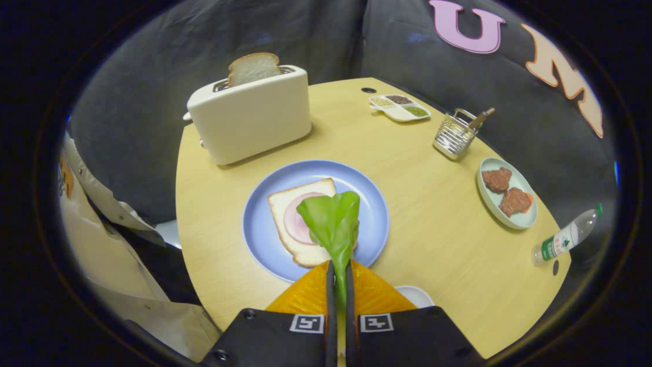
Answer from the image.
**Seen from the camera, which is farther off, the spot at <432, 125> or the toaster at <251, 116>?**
the spot at <432, 125>

